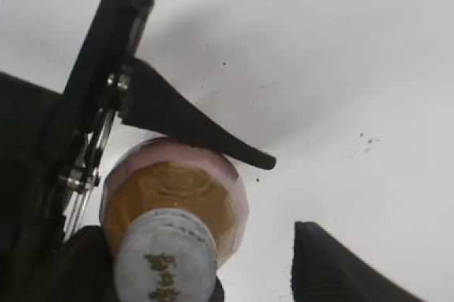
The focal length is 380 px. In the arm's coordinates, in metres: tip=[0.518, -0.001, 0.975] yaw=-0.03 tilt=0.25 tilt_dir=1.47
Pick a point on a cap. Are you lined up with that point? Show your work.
Cap: at (165, 268)
Going straight down, the gripper lands at: (201, 254)
Gap right in the image ≈ -0.010 m
Gap up in the image ≈ 0.007 m, after correcting for the viewing angle (in raw pixels, the point is below the landing spot)
Image right, in the arm's axes = (cos(yaw), sin(yaw)) = (cos(-0.03), sin(-0.03)) = (1.000, -0.030)
Image up, in the arm's axes = (-sin(yaw), cos(yaw)) = (0.030, 1.000)
Move = gap right × image right + gap up × image up = -0.010 × (1.000, -0.030) + 0.007 × (0.030, 1.000) = (-0.010, 0.007) m
New position = tip + move = (0.518, -0.001) + (-0.010, 0.007) = (0.508, 0.006) m
Distance to move = √((-0.010)² + 0.007²) = 0.012 m
Lined up (within 0.02 m)? 0.012 < 0.02, so yes
